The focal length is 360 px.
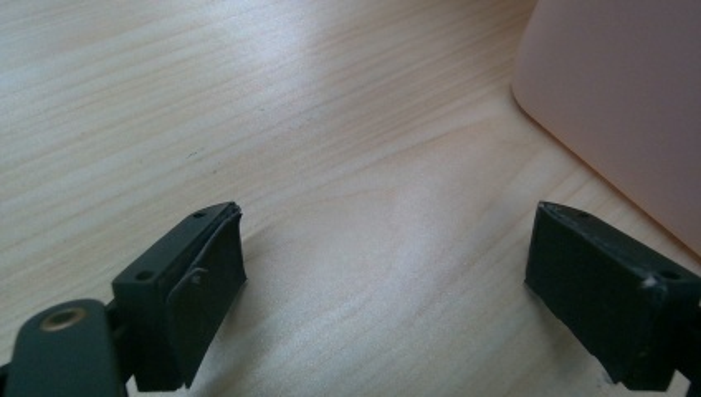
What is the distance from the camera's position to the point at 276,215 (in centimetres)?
11.2

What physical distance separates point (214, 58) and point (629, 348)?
0.156m

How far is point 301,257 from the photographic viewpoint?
10.5 cm

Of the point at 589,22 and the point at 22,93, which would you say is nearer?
the point at 589,22

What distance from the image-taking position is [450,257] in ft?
0.347

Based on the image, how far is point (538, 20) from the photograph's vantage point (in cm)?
10.9

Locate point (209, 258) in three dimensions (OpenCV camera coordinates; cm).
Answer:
(-2.9, 1.2, 7.3)

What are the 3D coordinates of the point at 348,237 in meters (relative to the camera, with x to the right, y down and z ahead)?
(-0.001, 0.012, 0.109)

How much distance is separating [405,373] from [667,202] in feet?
0.292

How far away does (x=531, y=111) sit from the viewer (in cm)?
12.7

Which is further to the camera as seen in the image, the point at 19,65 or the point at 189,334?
the point at 19,65

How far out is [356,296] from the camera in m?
0.100

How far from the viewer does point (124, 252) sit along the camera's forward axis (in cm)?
10.5

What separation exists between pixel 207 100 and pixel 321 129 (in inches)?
1.79

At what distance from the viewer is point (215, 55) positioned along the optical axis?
0.477 feet

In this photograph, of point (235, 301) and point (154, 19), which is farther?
point (154, 19)

